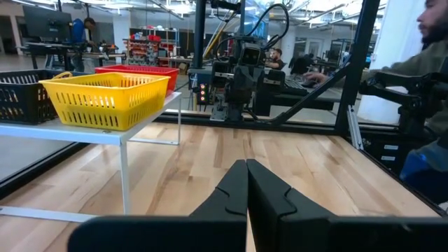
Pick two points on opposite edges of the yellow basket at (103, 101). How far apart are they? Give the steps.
True size ~ 15.8 cm
Opposite edges: (51, 101), (164, 101)
Size in pixels = 164 - 51 = 113 px
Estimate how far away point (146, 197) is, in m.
0.385
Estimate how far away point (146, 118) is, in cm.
34.6
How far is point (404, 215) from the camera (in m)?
0.383
